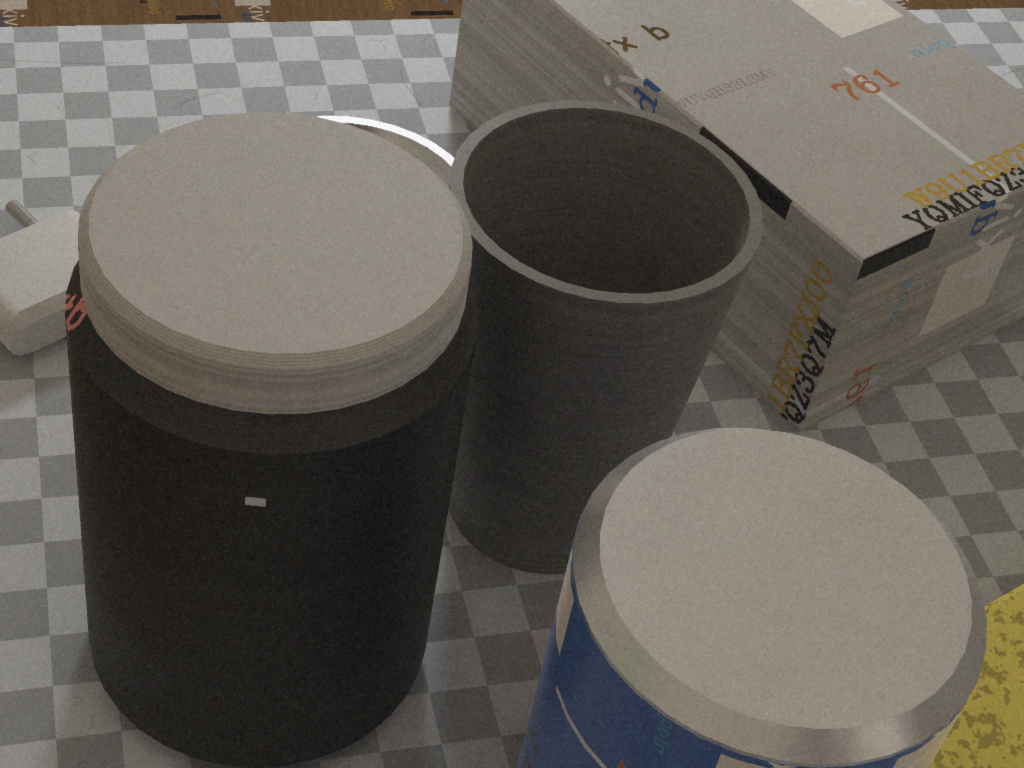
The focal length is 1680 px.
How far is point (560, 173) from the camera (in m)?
0.403
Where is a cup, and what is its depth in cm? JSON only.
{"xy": [574, 344], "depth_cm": 35.7}
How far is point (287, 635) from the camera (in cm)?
33.6
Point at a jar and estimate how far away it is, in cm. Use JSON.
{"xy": [266, 428], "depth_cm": 29.7}
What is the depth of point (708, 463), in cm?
30.8
